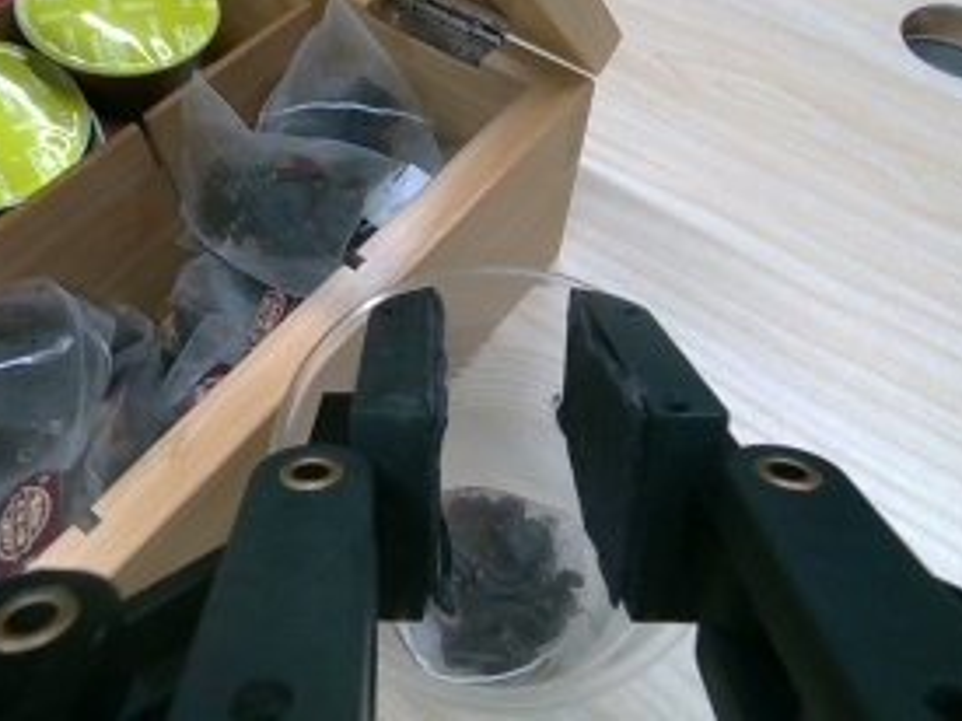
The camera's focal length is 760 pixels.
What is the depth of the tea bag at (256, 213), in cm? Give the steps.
Actual size ≈ 3.4 cm
Edges: (236, 263), (289, 137)
Apparent size = √((289 − 236)² + (263 − 137)²) = 137 px
Distance from the camera = focal length × actual size ÷ apparent size = 760 × 3.4 ÷ 137 = 18.9 cm
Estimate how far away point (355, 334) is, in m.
0.147
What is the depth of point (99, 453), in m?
0.149
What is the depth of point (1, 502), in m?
0.158
